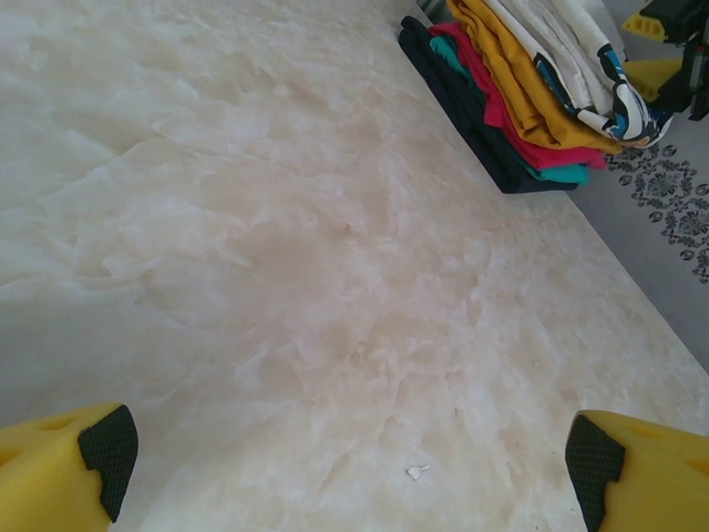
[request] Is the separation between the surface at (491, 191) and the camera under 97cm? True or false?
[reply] true
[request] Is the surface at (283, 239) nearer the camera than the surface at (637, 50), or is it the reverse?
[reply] the surface at (283, 239)
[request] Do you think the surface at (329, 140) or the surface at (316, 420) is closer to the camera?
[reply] the surface at (316, 420)
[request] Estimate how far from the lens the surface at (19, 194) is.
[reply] 19.4cm
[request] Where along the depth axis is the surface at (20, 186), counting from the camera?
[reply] 19.6cm
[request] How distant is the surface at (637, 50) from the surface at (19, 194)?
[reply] 63.8cm
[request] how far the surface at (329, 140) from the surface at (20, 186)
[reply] 20.7cm
